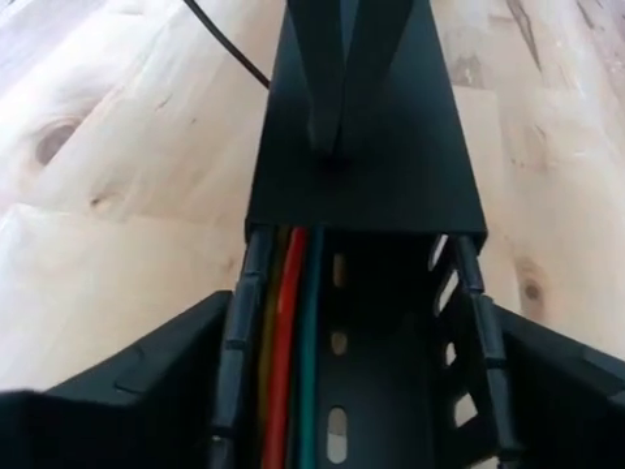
<question>The surface at [613, 179] — depth? No need to be exact.</question>
<answer>17 cm</answer>
<question>How far is the surface at [186, 34] from me, looking through this camera? No need to be exact.</question>
<answer>23 cm</answer>
<question>Give the 3D distance separating the surface at [613, 179] and the surface at [24, 374]. No need to be exact.</question>
<answer>22 cm</answer>
<question>Please report the distance between the lens and the surface at [59, 348]. No need to be exact.</question>
<answer>12 cm</answer>
